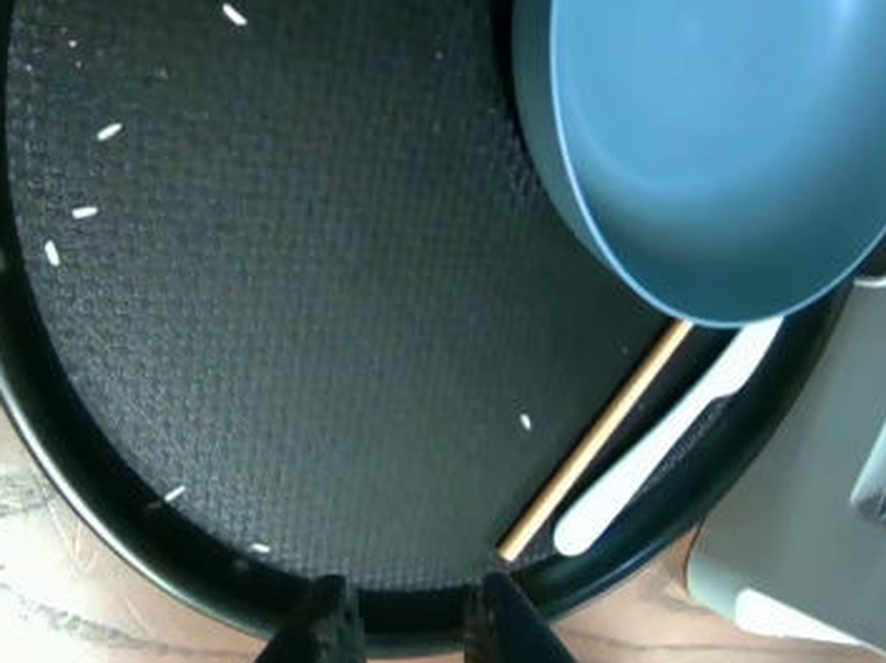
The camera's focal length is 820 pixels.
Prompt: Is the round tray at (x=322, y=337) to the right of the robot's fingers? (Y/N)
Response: N

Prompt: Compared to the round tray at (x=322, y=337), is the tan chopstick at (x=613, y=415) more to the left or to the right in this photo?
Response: Right

